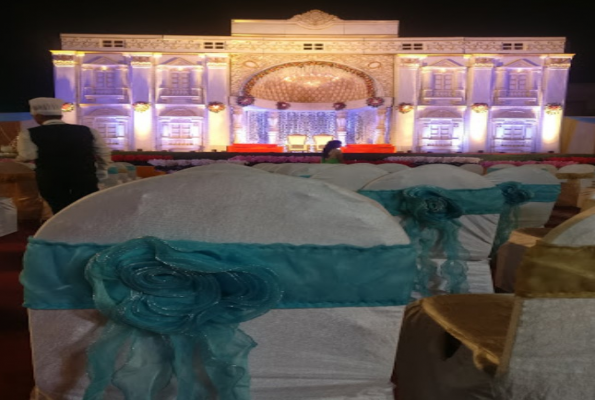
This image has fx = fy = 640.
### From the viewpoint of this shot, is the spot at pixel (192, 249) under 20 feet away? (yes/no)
Yes.

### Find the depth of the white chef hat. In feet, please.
13.2 feet.

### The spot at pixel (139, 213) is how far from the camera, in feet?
8.4 feet.

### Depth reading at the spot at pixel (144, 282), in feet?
8.2 feet.

